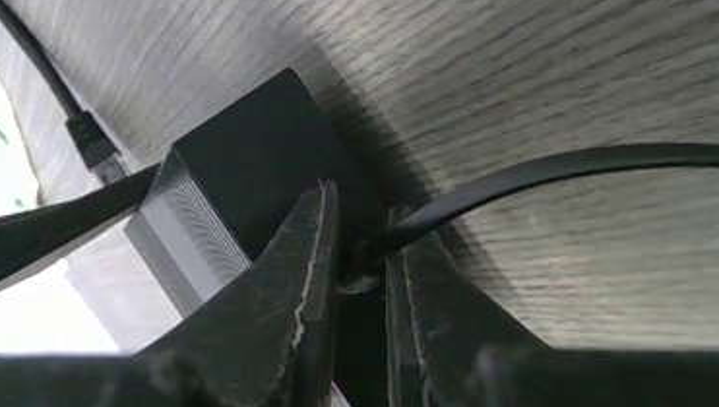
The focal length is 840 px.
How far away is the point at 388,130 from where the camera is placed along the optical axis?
6.50 inches

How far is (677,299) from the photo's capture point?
130mm

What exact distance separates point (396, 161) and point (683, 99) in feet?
0.247

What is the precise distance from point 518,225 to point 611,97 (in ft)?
0.140

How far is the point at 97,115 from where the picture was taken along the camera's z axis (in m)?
0.330

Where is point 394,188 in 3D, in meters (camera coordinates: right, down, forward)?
(0.008, -0.003, 0.180)

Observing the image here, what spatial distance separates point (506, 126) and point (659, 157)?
0.034 meters

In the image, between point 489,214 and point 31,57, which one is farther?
point 31,57

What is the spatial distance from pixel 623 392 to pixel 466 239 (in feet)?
0.448

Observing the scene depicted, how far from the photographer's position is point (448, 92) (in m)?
0.141

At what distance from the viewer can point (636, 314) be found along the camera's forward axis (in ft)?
0.463

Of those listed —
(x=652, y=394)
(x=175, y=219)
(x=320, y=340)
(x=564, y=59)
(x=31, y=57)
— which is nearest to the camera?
(x=652, y=394)

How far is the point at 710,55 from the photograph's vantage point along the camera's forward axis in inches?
3.78

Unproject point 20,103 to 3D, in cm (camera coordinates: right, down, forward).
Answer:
(-17.9, -5.3, 44.3)

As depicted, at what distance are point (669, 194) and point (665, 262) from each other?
0.015 m

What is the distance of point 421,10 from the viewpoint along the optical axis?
13.3cm

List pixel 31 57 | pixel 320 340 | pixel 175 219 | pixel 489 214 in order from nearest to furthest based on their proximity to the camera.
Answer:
pixel 320 340 < pixel 489 214 < pixel 175 219 < pixel 31 57

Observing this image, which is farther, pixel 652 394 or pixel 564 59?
pixel 564 59

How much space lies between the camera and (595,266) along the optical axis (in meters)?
0.141

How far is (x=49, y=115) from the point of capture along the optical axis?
40.4 cm

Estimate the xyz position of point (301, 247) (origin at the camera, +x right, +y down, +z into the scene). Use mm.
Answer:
(-8, 6, 117)

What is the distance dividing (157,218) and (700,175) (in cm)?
12.5

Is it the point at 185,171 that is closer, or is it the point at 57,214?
the point at 185,171
